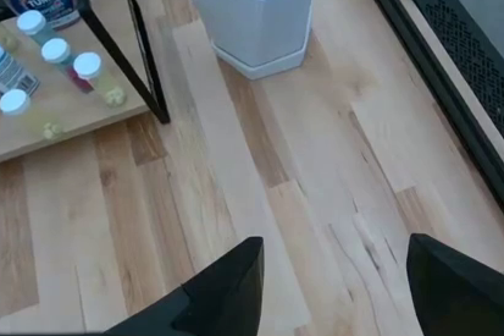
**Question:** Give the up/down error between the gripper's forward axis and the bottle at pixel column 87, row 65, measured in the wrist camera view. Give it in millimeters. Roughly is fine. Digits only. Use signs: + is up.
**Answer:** 32

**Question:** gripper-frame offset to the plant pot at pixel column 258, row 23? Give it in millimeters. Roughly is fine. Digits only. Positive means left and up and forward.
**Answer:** 53, 69, 335

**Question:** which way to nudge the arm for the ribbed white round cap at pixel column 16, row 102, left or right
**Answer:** left

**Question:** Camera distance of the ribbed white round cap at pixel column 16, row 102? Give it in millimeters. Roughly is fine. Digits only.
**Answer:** 374

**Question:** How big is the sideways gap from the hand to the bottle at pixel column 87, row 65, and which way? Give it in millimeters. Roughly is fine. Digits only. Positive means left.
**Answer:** 219

